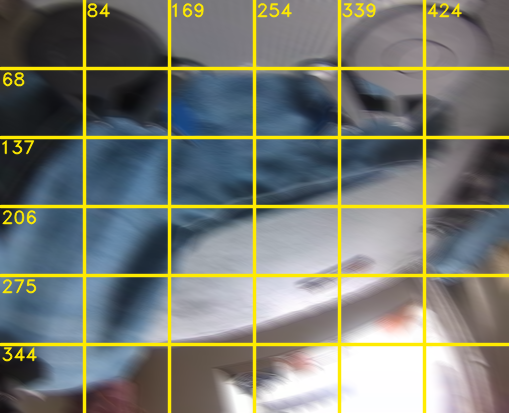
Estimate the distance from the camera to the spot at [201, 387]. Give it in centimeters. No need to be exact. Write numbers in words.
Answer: one hundred seventeen centimetres
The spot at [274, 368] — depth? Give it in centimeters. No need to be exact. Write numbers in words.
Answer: one hundred thirty-one centimetres
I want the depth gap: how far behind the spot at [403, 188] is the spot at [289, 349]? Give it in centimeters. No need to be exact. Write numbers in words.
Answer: ninety-four centimetres
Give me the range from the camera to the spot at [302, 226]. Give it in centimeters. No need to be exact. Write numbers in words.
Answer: thirty-one centimetres
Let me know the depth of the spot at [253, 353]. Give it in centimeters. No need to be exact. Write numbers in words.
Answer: one hundred twenty-six centimetres
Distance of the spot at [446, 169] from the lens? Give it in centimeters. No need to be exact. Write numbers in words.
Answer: thirty centimetres
